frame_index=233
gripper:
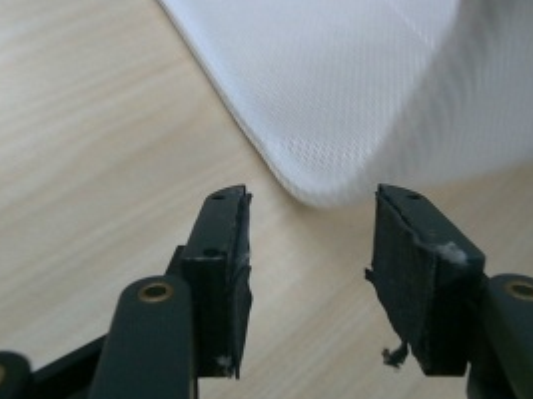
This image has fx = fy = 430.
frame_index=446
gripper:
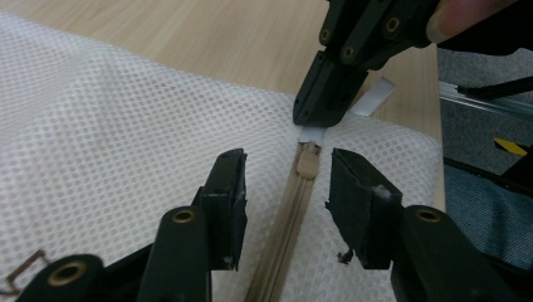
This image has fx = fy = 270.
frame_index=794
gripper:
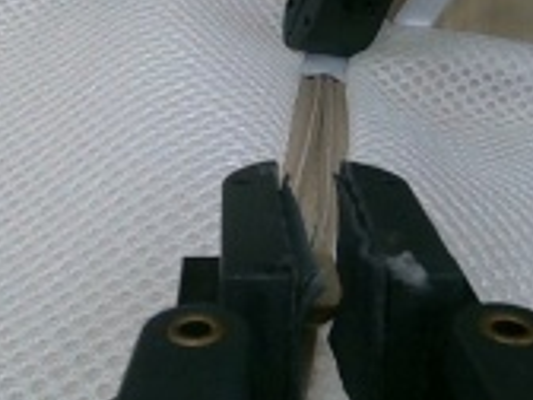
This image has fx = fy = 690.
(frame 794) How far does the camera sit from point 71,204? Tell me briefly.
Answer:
Point 71,204 has a depth from the camera of 7 in.
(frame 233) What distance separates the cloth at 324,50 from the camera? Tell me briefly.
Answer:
Relative to the camera, the cloth at 324,50 sits at a depth of 10 in.
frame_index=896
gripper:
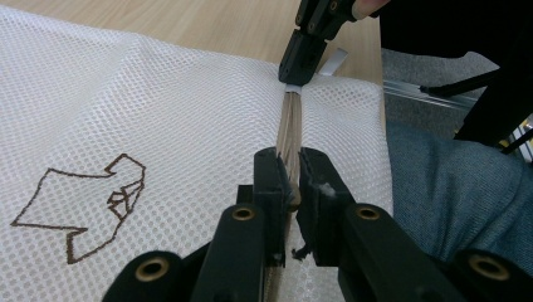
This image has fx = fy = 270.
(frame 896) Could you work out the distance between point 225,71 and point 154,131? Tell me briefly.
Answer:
The Euclidean distance from point 225,71 to point 154,131 measures 3 in.
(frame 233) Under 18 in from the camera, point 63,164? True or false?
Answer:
True
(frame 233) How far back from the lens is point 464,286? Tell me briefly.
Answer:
The distance from the camera to point 464,286 is 3 in.
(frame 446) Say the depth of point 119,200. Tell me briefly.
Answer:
From where the picture was taken, point 119,200 is about 5 in away.
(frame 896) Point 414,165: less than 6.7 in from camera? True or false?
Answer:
False
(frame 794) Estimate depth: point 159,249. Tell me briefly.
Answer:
Point 159,249 is at a depth of 7 in.
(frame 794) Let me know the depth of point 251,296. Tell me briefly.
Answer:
Measured from the camera, point 251,296 is 3 in away.
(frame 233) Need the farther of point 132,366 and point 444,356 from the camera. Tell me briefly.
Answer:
Given point 132,366 and point 444,356, the farther one from the lens is point 444,356.
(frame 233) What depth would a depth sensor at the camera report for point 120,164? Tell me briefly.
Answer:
In camera coordinates, point 120,164 has a depth of 8 in.
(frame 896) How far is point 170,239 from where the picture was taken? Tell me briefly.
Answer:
Along the camera's viewing axis, point 170,239 is 6 in out.
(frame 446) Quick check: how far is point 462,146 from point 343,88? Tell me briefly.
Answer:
The Euclidean distance from point 462,146 to point 343,88 measures 48 in.
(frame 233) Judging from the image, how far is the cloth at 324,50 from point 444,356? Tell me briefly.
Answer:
A string stretched from the cloth at 324,50 to point 444,356 would measure 8 in.
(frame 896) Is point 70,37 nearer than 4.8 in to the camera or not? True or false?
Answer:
False
